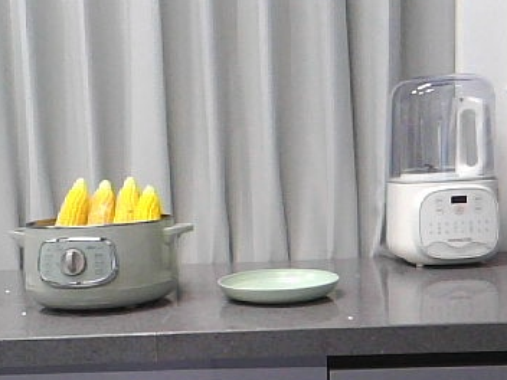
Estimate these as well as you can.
Prompt: If I put my fingers on the right side of the white blender, from the camera's view, are they between the white blender and the corn?
A. yes
B. no
Response: B.

Prompt: If the camera image were flipped horizontally, on which side of the corn would the white blender appear, right or left?
A. left
B. right
Response: A.

Prompt: Relative to the pot near <111, 265>, is steering to the right a move toward or away from it?
A. away from
B. toward
Response: A.

